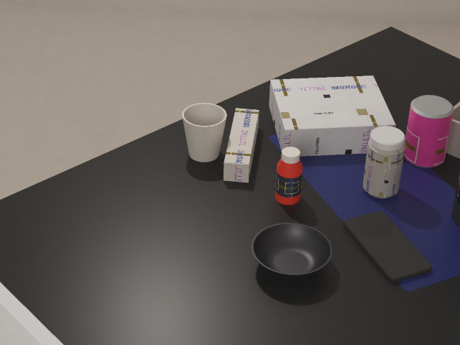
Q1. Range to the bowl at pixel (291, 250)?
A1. Maybe 5.0 ft.

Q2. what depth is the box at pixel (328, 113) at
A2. Estimated at 5.8 ft.

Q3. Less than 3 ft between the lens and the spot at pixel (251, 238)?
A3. no

